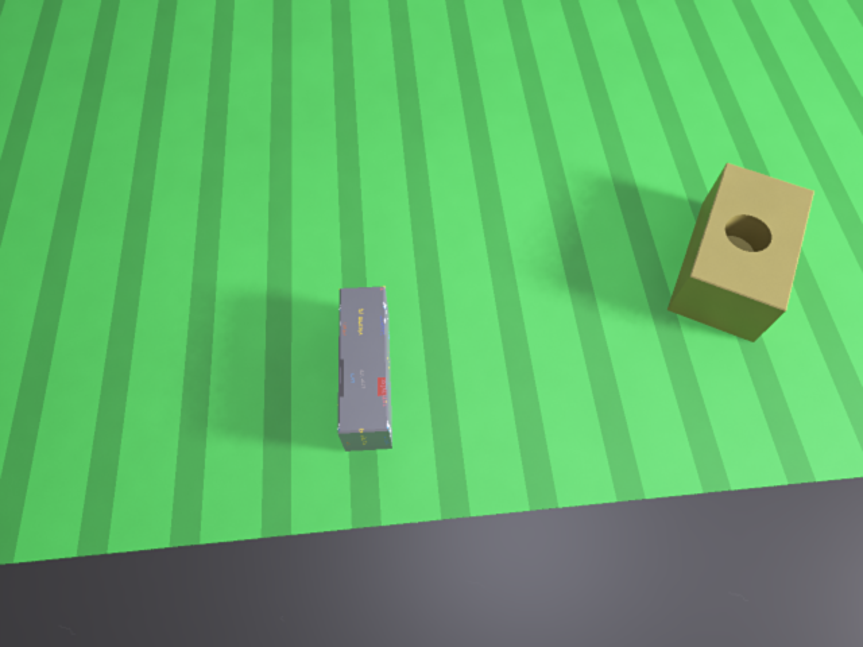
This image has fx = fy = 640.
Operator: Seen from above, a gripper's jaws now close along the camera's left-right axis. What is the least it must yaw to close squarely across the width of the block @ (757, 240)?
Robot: 25°
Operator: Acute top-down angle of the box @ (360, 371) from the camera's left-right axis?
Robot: 87°
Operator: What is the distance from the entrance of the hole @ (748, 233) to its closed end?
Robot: 1.6 centimeters
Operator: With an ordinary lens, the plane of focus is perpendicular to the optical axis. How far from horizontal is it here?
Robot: 27°
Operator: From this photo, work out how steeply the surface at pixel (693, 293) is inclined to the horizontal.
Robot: 90°
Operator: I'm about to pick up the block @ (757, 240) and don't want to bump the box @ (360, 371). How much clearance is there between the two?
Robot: 13.0 centimeters
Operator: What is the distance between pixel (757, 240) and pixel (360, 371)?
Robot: 19.0 centimeters
